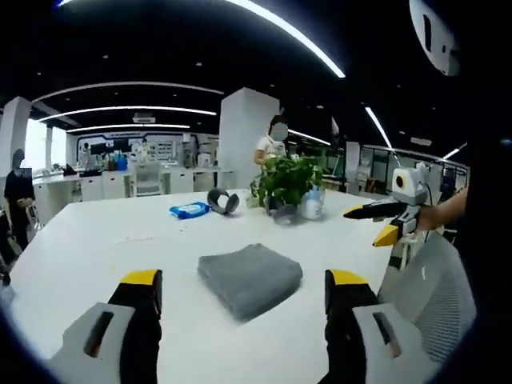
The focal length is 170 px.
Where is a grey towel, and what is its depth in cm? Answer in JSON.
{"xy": [253, 279], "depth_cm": 30.1}
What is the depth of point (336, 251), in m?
0.477
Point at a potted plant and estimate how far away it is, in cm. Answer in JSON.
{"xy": [286, 178], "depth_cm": 77.2}
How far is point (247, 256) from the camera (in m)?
0.383
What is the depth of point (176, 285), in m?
0.300
